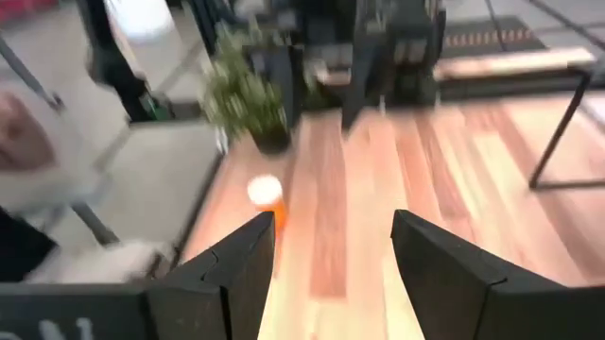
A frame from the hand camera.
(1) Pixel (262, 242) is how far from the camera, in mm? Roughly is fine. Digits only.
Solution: 86
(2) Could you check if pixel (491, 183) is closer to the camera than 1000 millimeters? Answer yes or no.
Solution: yes
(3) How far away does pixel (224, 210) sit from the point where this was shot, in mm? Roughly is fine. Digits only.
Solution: 500
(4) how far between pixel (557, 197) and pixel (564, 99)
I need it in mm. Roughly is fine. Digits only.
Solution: 260
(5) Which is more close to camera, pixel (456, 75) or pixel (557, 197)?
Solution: pixel (557, 197)
